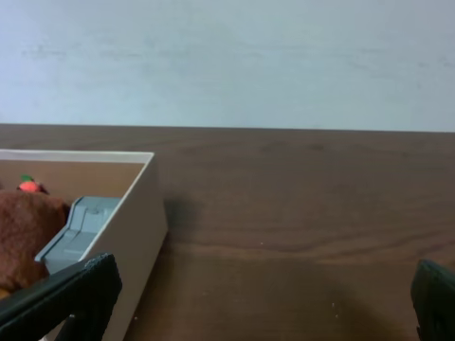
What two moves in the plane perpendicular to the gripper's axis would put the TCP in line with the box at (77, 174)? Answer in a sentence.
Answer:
Move the gripper 0.190 metres left and 0.064 metres down.
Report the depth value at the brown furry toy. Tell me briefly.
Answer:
Close to 0.250 metres.
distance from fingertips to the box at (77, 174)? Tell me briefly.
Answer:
Approximately 0.291 metres.
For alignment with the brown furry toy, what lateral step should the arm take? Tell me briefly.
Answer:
Something like 0.205 metres left.
